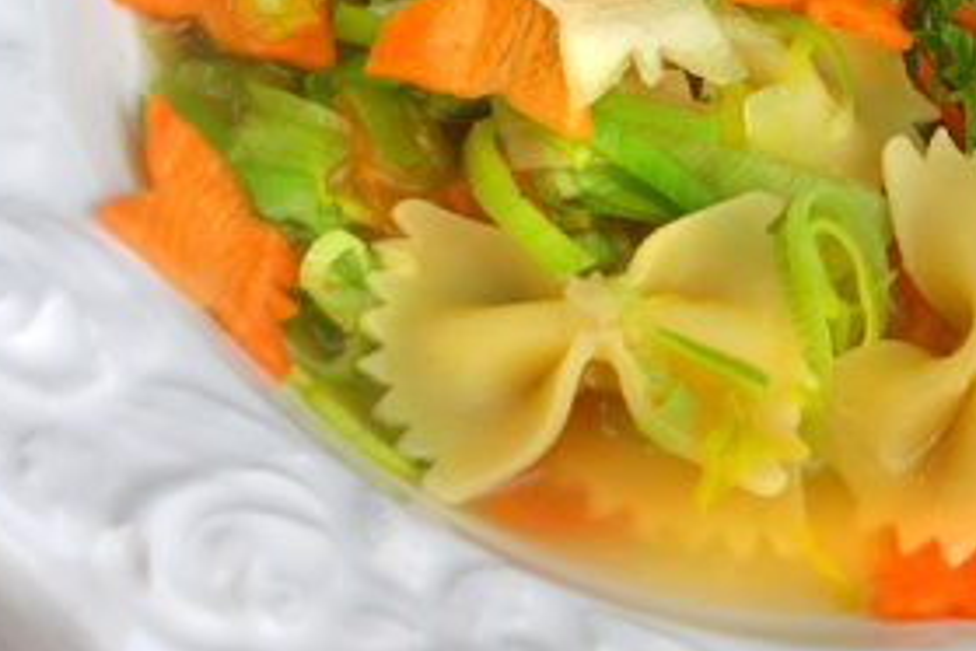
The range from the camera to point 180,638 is 26.4 cm.
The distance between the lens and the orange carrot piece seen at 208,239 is 30.5 cm.
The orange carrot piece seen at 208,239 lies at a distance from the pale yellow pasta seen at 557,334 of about 3.6 cm.
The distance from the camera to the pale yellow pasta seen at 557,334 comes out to 31.5 cm.
